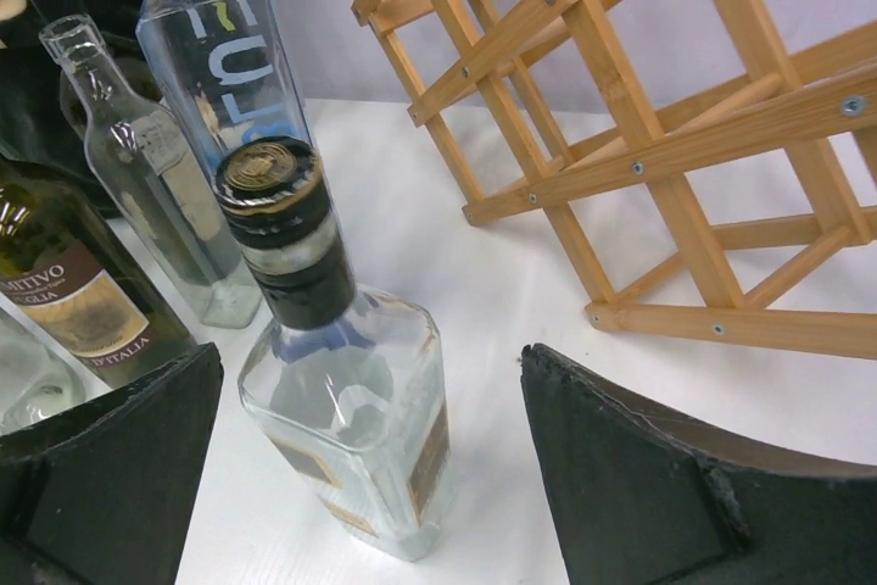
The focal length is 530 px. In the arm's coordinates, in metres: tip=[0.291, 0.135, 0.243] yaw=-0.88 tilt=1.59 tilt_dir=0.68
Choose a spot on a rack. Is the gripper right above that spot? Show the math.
Rack: at (813, 94)
Going straight down, the gripper lands at: (400, 453)
Error right in the picture ≈ 0.172 m
Error up in the picture ≈ 0.104 m
Picture right, in the arm's axes = (cos(yaw), sin(yaw)) = (cos(-0.88), sin(-0.88)) = (0.637, -0.771)
Picture up, in the arm's axes = (-sin(yaw), cos(yaw)) = (0.771, 0.637)
Move = error right · picture right + error up · picture up = 0.172 · (0.637, -0.771) + 0.104 · (0.771, 0.637) = (0.190, -0.066) m
New position = tip + move = (0.291, 0.135) + (0.190, -0.066) = (0.481, 0.069) m
Distance to move = √(0.190² + (-0.066)²) = 0.201 m
Lined up (within 0.02 m)? 0.201 ≥ 0.02, so no
